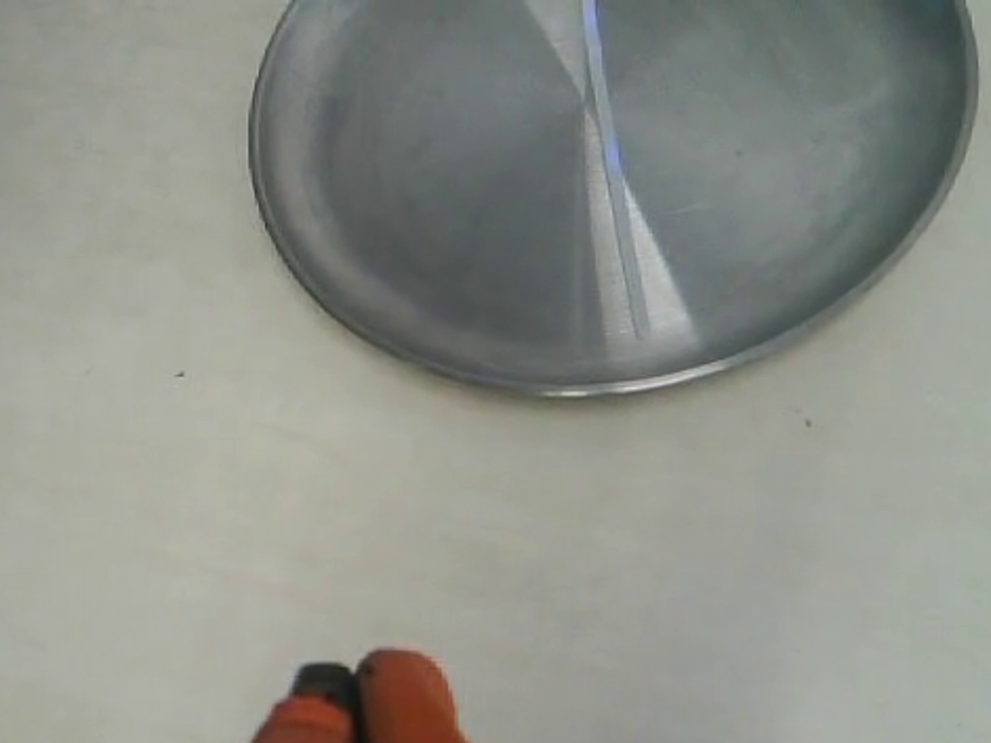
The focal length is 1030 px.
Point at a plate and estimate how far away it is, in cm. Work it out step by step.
Location: (310, 232)
Edge pixels: (257, 199), (943, 199)
Apparent span = 943 - 257 = 686 px
Physical span: about 24.6 cm
Depth = focal length * physical span / apparent span = 1030 * 24.6 / 686 = 36.9 cm
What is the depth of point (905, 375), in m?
0.341
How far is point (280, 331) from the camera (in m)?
0.403
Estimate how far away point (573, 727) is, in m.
0.326
